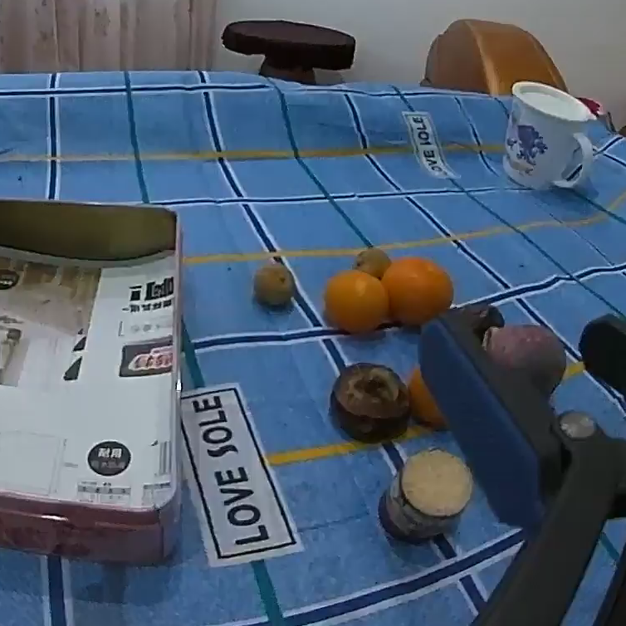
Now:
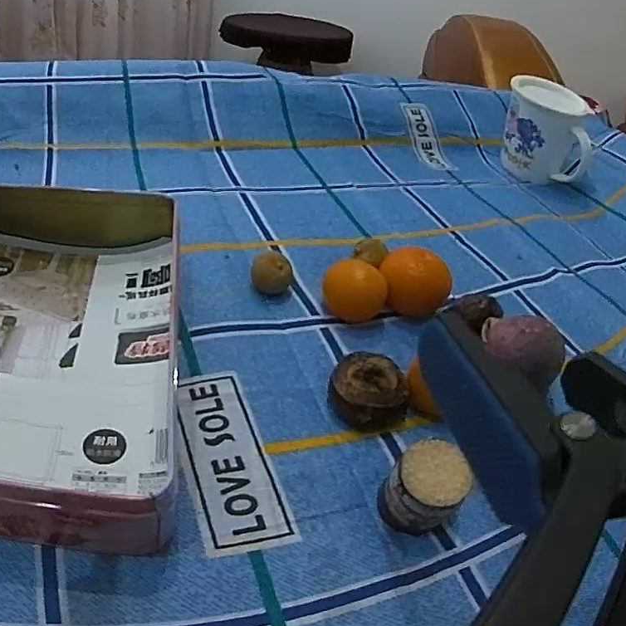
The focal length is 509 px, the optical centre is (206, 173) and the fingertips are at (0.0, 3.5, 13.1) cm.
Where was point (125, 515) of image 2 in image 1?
[129, 527]
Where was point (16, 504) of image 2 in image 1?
[21, 516]
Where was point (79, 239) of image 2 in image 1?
[83, 252]
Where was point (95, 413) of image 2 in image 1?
[99, 426]
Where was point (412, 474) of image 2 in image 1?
[413, 484]
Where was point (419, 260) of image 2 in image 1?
[421, 270]
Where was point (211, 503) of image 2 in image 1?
[214, 514]
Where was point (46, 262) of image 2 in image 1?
[50, 275]
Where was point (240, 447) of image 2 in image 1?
[243, 458]
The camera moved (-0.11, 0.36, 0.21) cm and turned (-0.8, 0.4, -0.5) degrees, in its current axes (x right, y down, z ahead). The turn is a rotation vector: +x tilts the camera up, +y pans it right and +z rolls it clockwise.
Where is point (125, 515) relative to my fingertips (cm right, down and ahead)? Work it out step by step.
Match in image 1: (129, 527)
Lens distortion: too large to triangulate
Depth ≈ 13.4 cm
Right of the camera ≈ -2.6 cm
Down from the camera ≈ 10.9 cm
Offset = (right, down, depth) - fingertips = (-2.6, 10.9, 13.4) - (0.0, 3.5, 13.1) = (-2.6, 7.4, 0.3) cm
Between the fingers? no
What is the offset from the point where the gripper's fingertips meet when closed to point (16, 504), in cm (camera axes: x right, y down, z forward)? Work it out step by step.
Match in image 1: (21, 516)
Lens distortion: too large to triangulate
Depth ≈ 13.1 cm
Right of the camera ≈ -6.2 cm
Down from the camera ≈ 10.7 cm
Offset = (right, down, depth) - fingertips = (-6.2, 10.7, 13.1) - (0.0, 3.5, 13.1) = (-6.2, 7.2, 0.0) cm
Between the fingers? no
